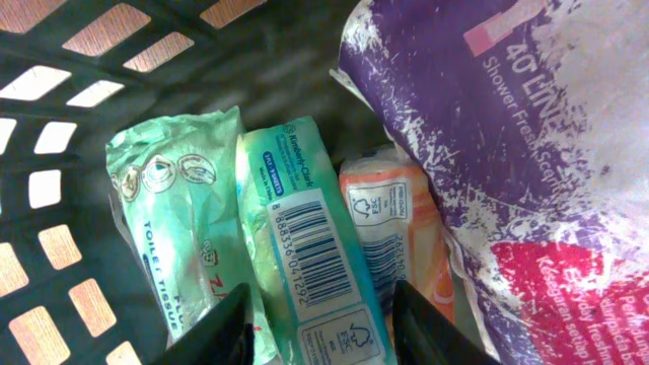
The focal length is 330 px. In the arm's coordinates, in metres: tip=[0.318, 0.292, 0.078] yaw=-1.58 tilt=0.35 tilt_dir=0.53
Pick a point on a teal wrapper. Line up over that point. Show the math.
Teal wrapper: pixel (322, 309)
Going straight down, the gripper lands at: (322, 299)
Error right in the image ≈ 0.002 m
Error up in the image ≈ 0.002 m
Image right, in the arm's axes = (cos(yaw), sin(yaw)) = (cos(-1.58), sin(-1.58)) = (-0.009, -1.000)
Image up, in the arm's axes = (-sin(yaw), cos(yaw)) = (1.000, -0.009)
Move = error right × image right + error up × image up = 0.002 × (-0.009, -1.000) + 0.002 × (1.000, -0.009) = (0.002, -0.002) m
New position = tip + move = (0.318, 0.292) + (0.002, -0.002) = (0.320, 0.290) m
Distance to move = √(0.002² + (-0.002)²) = 0.003 m
Lined up before moving (within 0.02 m)? 0.003 < 0.02, so yes
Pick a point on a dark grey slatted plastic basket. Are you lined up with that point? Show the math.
Dark grey slatted plastic basket: pixel (256, 64)
Going straight down, the gripper lands at: (322, 299)
Error right in the image ≈ -0.040 m
Error up in the image ≈ 0.076 m
Image right, in the arm's axes = (cos(yaw), sin(yaw)) = (cos(-1.58), sin(-1.58)) = (-0.009, -1.000)
Image up, in the arm's axes = (-sin(yaw), cos(yaw)) = (1.000, -0.009)
Move = error right × image right + error up × image up = -0.040 × (-0.009, -1.000) + 0.076 × (1.000, -0.009) = (0.076, 0.039) m
New position = tip + move = (0.318, 0.292) + (0.076, 0.039) = (0.394, 0.331) m
Distance to move = √(0.076² + 0.039²) = 0.085 m
Lined up (within 0.02 m)? 0.085 ≥ 0.02, so no
